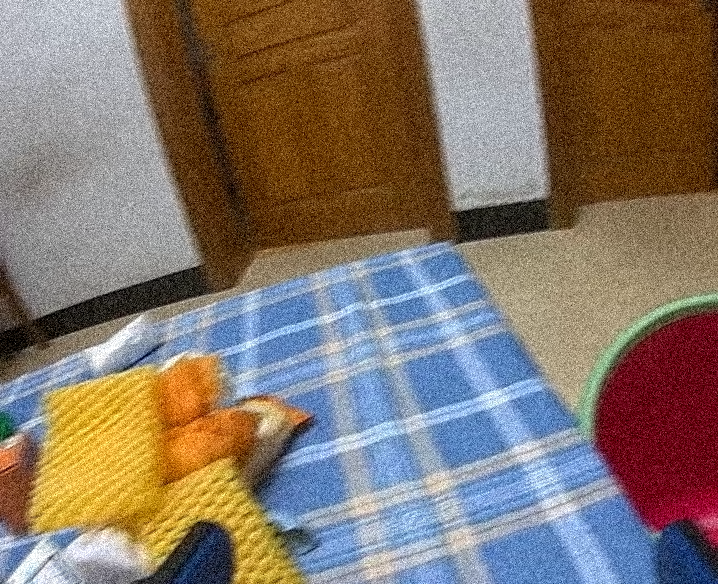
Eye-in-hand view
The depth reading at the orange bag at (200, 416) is 259 mm.
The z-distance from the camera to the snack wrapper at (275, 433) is 278 mm.
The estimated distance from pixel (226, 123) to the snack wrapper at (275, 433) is 2026 mm.
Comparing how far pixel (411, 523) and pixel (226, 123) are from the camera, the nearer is pixel (411, 523).
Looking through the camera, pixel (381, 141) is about 1946 mm away.
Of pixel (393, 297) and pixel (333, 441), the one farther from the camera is pixel (393, 297).
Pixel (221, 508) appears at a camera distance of 211 mm.
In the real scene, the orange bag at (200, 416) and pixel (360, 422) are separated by 92 mm, point to point.
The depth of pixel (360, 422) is 290 mm.
